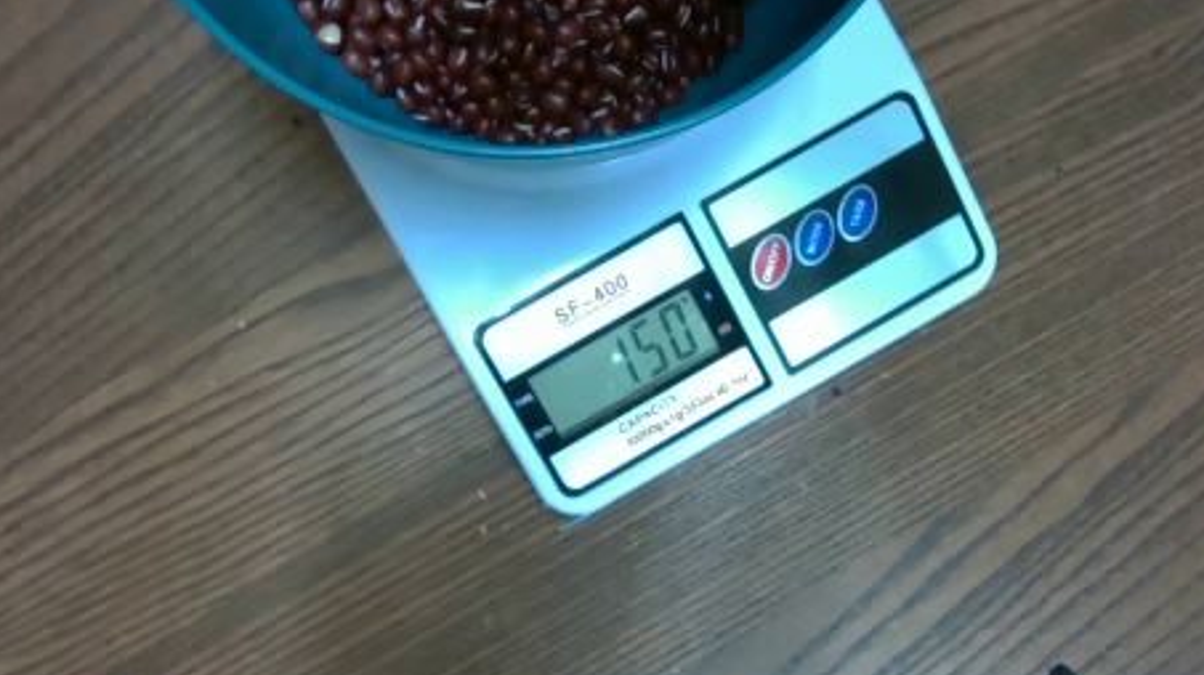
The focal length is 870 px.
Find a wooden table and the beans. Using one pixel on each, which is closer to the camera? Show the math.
Wooden table: pixel (166, 482), depth ≈ 25.5 cm
Beans: pixel (485, 14), depth ≈ 20.2 cm
Depths: 20.2 < 25.5
Closer: beans
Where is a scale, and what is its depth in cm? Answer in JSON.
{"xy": [681, 285], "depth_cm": 24.2}
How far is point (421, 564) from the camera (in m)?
0.259
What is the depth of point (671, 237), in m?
0.241
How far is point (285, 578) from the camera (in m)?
0.257
